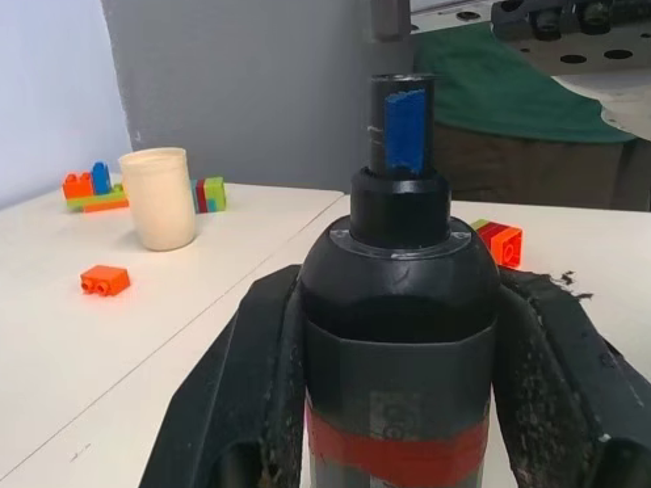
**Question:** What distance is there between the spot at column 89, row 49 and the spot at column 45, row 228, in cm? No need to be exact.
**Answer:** 35

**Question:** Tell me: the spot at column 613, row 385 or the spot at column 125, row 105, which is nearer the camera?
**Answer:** spot at column 613, row 385

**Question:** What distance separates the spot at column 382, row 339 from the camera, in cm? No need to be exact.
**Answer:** 7

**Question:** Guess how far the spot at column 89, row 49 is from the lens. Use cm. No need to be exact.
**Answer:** 81

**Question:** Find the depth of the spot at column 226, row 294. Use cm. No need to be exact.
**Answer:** 42

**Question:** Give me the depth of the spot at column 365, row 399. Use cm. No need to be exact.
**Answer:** 8

